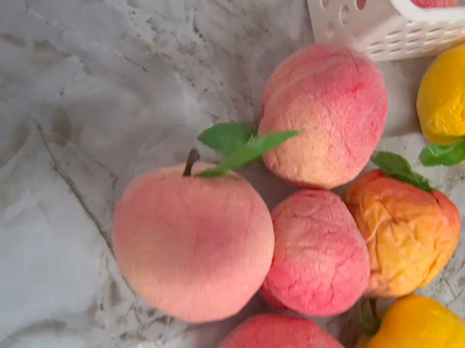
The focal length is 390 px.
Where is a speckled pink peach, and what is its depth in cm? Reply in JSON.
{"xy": [326, 97], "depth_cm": 16.9}
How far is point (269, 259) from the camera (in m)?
0.169
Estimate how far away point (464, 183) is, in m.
0.297
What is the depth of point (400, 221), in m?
0.198
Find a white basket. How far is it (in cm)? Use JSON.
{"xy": [364, 14], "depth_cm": 19.0}
